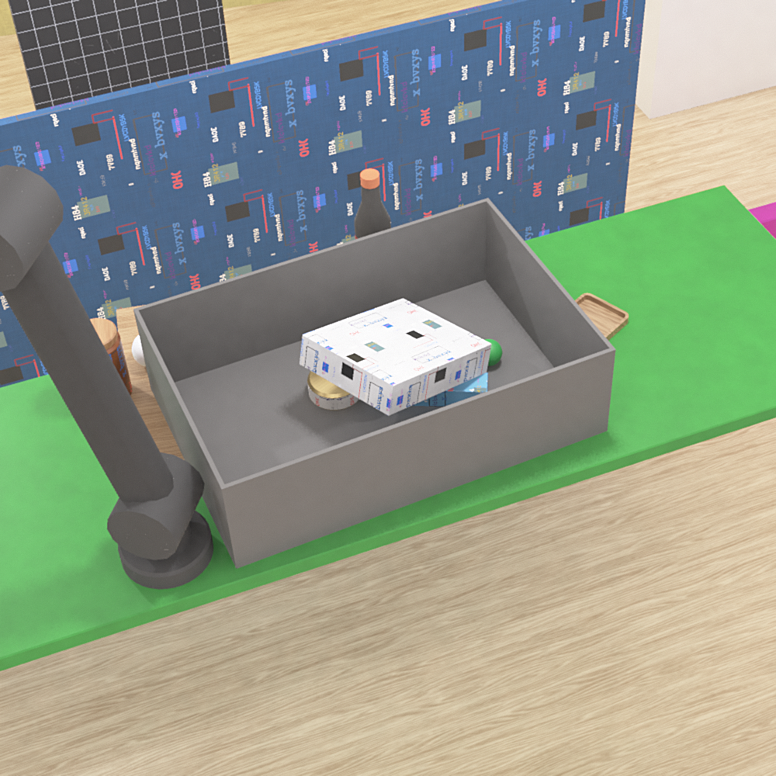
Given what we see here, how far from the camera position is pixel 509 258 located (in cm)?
226.8

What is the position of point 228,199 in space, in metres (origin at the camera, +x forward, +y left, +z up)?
(2.624, 0.297, 0.350)

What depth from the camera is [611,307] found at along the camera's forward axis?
2.325m

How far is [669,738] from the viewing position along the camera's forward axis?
9.139ft

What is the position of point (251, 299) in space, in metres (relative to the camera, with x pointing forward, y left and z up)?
(2.203, 0.214, 0.139)

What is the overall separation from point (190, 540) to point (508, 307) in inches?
27.22

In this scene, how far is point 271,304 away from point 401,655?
1019mm

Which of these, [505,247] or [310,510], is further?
[505,247]

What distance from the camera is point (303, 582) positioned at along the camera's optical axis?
3093 millimetres

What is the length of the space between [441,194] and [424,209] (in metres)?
0.046

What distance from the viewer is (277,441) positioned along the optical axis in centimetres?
215.0

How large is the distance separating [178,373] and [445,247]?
1.573 ft

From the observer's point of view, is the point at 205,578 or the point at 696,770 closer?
the point at 205,578

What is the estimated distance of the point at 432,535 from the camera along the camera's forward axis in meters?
3.171

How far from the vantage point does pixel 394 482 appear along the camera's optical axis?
2.006m

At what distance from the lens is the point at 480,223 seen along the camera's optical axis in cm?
230.7

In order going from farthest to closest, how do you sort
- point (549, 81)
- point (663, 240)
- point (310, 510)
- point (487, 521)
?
point (487, 521) → point (549, 81) → point (663, 240) → point (310, 510)
